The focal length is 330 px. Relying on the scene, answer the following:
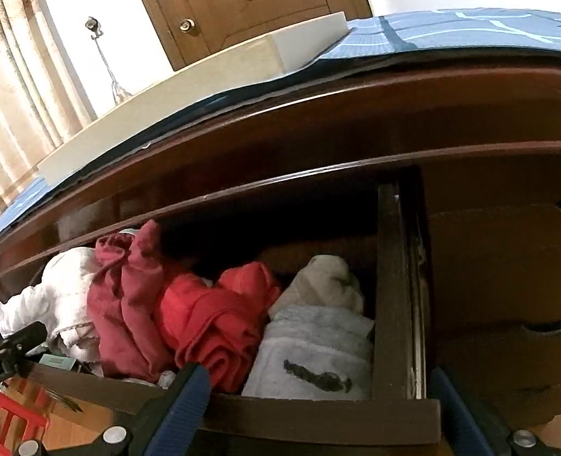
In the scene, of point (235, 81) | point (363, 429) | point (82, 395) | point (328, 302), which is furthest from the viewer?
point (235, 81)

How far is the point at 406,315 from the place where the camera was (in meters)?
0.104

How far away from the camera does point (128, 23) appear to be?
1273mm

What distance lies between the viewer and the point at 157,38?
134.7cm

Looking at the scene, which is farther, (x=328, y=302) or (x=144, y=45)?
(x=144, y=45)

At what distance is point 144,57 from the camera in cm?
138.6

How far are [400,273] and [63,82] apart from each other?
173.4cm

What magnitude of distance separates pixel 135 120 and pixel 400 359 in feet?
1.059

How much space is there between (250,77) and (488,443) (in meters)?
0.272

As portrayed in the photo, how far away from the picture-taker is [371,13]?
136.9 centimetres

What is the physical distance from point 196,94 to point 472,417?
0.294 metres

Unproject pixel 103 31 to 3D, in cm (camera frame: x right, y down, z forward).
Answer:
(-87.0, -98.3, 125.9)

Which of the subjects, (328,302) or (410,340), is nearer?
(410,340)

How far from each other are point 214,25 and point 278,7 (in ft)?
0.999

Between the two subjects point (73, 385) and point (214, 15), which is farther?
point (214, 15)

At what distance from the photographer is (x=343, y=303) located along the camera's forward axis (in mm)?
186

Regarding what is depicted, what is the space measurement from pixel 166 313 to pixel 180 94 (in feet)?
0.628

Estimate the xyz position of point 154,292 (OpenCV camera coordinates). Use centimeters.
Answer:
(-8.7, 4.2, 21.5)

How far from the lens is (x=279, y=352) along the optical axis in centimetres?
16.4

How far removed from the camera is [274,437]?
0.270 feet

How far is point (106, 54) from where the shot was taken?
132.8cm

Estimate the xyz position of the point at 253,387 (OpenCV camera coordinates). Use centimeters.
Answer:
(-1.5, 8.0, 15.6)

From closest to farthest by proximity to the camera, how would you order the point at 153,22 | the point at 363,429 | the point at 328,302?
1. the point at 363,429
2. the point at 328,302
3. the point at 153,22
